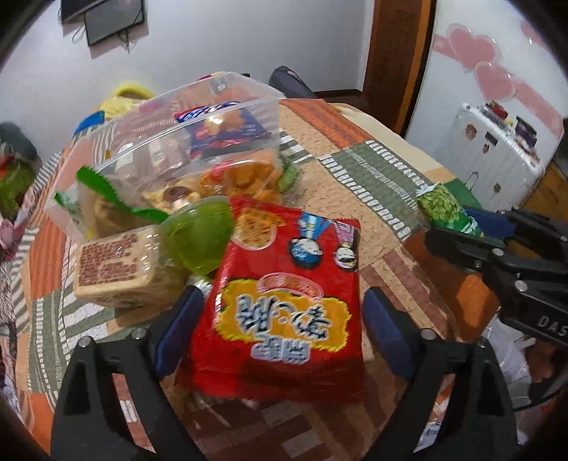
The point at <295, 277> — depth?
0.108 m

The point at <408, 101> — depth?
0.890 m

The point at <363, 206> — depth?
0.177 m

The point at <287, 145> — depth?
0.240 m

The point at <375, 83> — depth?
1.601 m

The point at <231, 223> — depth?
0.119 m

